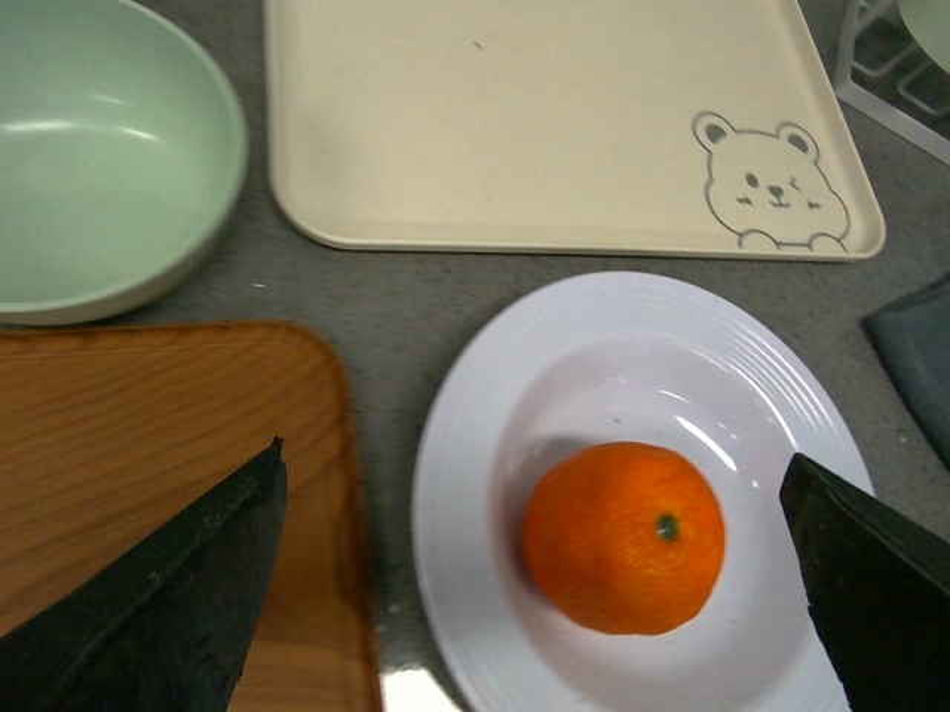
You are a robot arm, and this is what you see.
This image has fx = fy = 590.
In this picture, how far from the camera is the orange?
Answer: 199 millimetres
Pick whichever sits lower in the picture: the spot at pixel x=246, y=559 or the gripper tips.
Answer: the spot at pixel x=246, y=559
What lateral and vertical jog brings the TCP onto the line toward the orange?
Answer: right by 39 millimetres; down by 80 millimetres
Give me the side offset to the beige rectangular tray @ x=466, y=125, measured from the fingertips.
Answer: left by 14 millimetres
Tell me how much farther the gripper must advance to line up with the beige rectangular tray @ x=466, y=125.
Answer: 273 millimetres
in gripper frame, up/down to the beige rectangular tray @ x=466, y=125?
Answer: up by 18 millimetres
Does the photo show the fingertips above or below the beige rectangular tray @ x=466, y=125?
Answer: below
